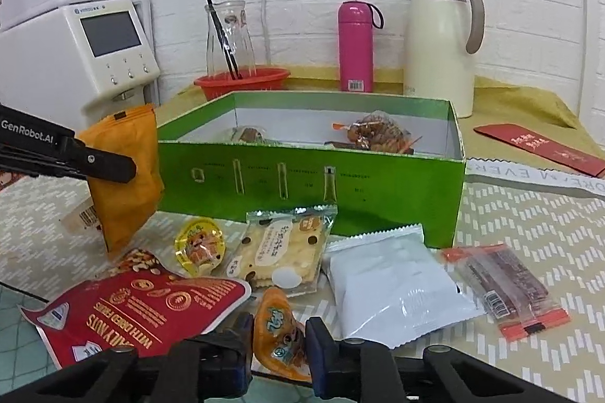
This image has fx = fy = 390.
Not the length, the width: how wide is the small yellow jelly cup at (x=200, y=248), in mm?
I'd put it at 37mm.

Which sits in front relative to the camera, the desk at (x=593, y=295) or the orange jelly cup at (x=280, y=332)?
The orange jelly cup sits closer.

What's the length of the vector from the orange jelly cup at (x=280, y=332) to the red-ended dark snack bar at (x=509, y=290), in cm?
16.4cm

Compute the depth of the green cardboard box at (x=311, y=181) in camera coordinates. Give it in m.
Around 0.280m.

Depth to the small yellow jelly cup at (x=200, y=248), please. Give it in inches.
The small yellow jelly cup at (x=200, y=248) sits about 10.4in away.

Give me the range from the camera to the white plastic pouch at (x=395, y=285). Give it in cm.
About 20.0cm.

